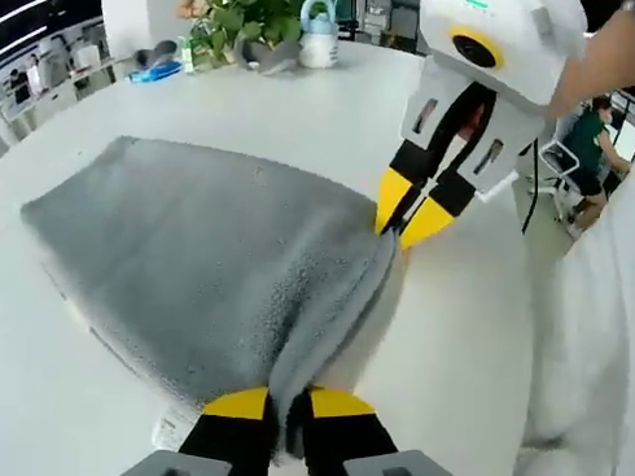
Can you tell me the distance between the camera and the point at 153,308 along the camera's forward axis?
0.134 metres

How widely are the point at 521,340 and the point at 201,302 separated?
0.220 meters

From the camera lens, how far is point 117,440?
0.088 meters

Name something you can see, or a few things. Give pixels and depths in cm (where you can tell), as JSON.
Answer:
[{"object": "grey towel", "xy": [200, 260], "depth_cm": 16.2}, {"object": "white table", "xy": [13, 389]}]

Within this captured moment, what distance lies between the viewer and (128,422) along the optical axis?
0.318 feet

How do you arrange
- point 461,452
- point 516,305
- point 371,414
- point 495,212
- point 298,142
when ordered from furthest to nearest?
point 298,142, point 495,212, point 516,305, point 461,452, point 371,414

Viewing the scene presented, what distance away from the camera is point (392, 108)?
0.427 meters

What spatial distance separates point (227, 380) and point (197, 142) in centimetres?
28.1

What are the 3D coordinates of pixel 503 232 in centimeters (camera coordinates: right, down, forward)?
(18.5, -1.0, 22.8)

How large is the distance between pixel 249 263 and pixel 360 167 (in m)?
0.164

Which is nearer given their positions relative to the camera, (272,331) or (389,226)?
(272,331)

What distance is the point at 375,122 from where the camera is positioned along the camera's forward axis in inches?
14.44

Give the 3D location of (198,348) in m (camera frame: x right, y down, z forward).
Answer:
(-0.060, 0.055, 0.123)

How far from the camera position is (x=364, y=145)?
1.013ft

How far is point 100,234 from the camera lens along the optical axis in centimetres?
16.8

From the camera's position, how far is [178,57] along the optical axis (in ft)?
2.111

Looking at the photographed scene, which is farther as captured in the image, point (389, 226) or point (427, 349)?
point (389, 226)

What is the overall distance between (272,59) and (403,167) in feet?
1.604
